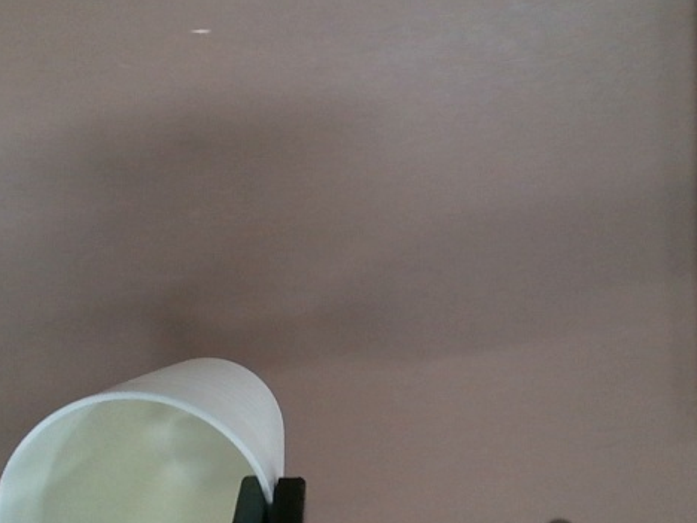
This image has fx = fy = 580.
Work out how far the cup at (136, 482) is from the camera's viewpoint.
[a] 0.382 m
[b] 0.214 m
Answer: b
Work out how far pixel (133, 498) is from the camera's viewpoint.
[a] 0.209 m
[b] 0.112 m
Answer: a
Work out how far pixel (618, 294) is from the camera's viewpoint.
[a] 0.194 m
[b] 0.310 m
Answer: b
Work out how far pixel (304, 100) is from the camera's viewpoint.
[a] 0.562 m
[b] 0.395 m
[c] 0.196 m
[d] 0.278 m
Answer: d
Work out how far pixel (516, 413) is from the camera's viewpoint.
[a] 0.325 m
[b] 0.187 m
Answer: a
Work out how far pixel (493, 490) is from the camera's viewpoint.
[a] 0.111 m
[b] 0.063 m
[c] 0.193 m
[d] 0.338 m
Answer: d
